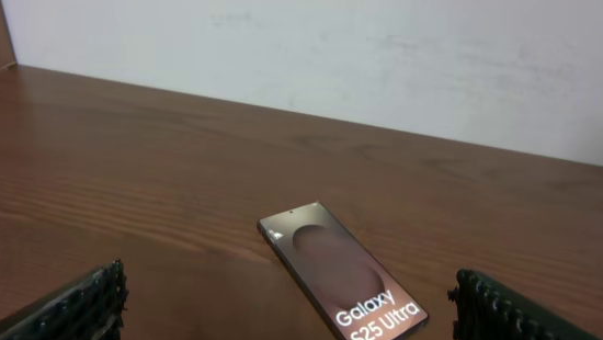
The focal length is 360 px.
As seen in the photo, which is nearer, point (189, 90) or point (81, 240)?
point (81, 240)

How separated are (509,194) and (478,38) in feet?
0.797

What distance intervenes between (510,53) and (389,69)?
0.185 meters

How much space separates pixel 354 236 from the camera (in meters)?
0.357

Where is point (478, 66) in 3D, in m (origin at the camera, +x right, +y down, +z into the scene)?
(0.283, -0.166, 0.566)

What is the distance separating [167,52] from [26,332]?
60.2 cm

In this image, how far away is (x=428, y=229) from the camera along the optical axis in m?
0.398

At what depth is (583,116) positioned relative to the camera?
23.47 inches

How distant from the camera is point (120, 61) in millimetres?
605

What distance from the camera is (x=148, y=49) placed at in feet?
1.938

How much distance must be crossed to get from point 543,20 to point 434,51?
0.518ft

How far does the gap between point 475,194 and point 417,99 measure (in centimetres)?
20.1

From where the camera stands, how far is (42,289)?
0.872ft

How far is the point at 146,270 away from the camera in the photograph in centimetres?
29.6

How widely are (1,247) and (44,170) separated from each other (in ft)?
0.378

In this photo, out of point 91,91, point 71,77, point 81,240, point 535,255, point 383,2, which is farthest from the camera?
point 71,77

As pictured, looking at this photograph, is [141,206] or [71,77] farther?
[71,77]

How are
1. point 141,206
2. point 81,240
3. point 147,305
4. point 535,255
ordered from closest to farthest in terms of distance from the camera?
1. point 147,305
2. point 81,240
3. point 141,206
4. point 535,255

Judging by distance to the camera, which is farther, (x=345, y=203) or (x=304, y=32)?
(x=304, y=32)

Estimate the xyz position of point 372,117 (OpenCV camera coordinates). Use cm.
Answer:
(12.4, -9.2, 62.6)

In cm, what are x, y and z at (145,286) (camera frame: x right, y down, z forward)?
(-12.4, 9.3, 28.3)

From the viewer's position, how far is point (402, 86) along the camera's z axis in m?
0.592

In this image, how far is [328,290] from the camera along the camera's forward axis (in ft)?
0.982
